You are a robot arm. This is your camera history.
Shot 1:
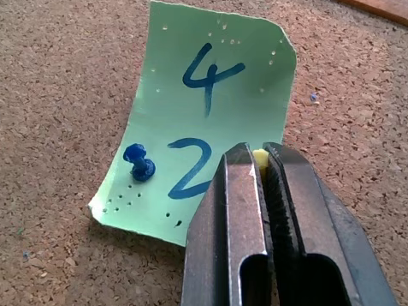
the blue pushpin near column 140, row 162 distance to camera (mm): 102
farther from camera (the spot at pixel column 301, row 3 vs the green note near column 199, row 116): spot at pixel column 301, row 3
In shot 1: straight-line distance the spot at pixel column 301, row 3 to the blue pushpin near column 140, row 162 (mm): 95
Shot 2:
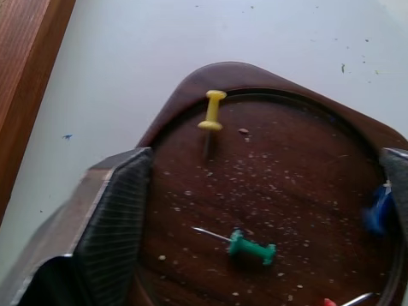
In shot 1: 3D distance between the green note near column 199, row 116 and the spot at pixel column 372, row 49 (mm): 71
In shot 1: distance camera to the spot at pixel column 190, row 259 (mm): 63
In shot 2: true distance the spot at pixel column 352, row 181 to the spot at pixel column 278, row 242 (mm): 32
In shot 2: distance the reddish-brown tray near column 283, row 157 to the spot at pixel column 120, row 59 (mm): 69
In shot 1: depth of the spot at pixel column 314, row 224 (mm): 62
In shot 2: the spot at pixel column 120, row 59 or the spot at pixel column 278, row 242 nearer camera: spot at pixel column 278, row 242
